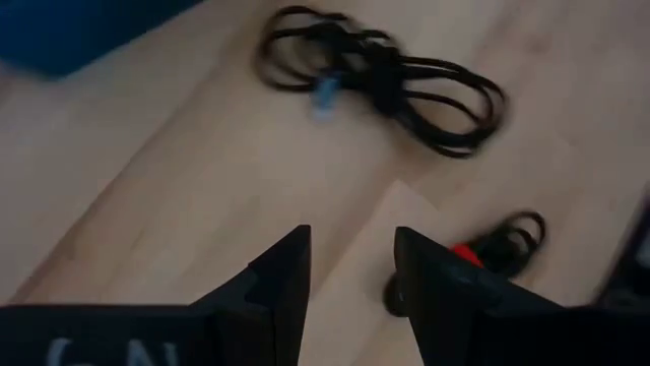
**Question:** How far to the left or right of where the gripper is pointing is the blue bin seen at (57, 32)? No need to be exact.
**Answer:** 13 centimeters to the left

**Question:** To aim straight at the blue bin, how far up or down in the gripper frame should the gripper travel? No need to be exact.
**Answer:** 7 centimeters up

